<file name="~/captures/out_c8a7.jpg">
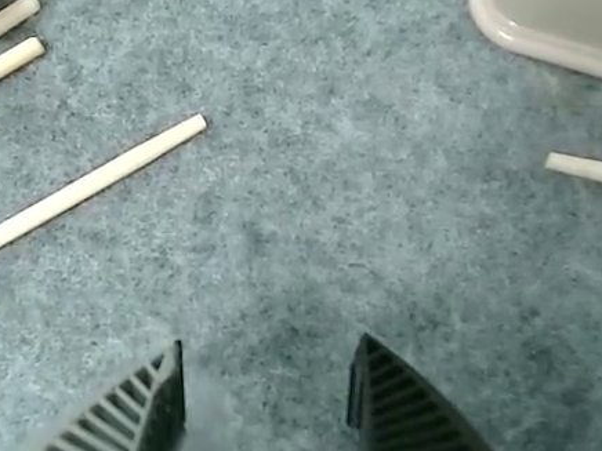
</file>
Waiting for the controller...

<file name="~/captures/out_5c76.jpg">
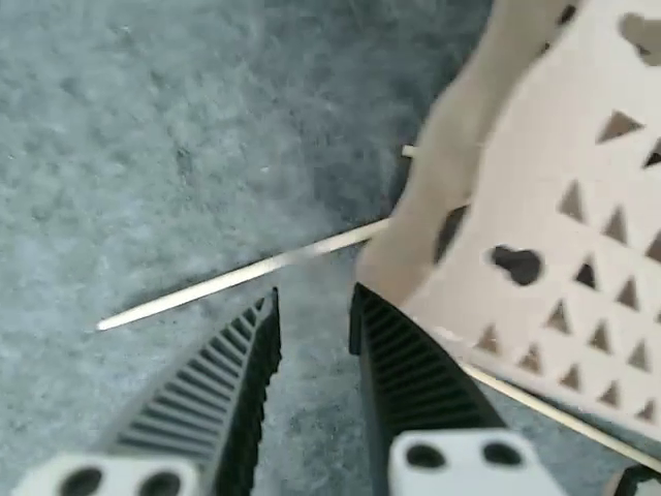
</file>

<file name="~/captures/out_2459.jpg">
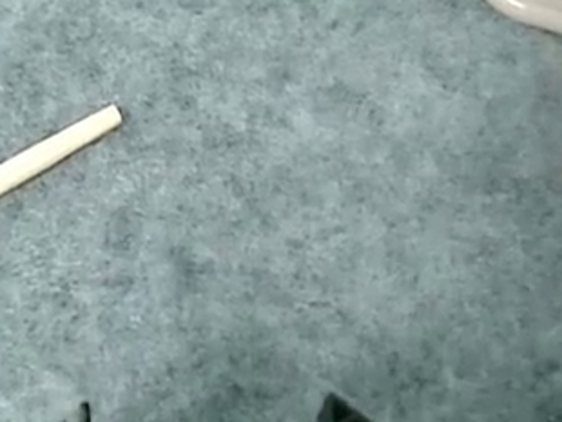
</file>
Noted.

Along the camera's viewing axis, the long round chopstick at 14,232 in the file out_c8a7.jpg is 0.16 m out.
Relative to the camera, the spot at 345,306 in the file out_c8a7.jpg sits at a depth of 0.16 m.
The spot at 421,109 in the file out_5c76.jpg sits 0.18 m from the camera.
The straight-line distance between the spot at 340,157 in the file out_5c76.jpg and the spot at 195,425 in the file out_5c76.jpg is 0.13 m.
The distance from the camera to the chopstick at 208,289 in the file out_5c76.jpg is 0.21 m.
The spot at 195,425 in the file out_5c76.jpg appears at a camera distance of 0.08 m.
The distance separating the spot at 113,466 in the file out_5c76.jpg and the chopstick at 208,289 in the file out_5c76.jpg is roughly 0.14 m.
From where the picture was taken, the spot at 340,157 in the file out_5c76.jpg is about 0.19 m away.
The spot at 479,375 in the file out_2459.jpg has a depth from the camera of 0.16 m.
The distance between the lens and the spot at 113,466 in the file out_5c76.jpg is 0.07 m.
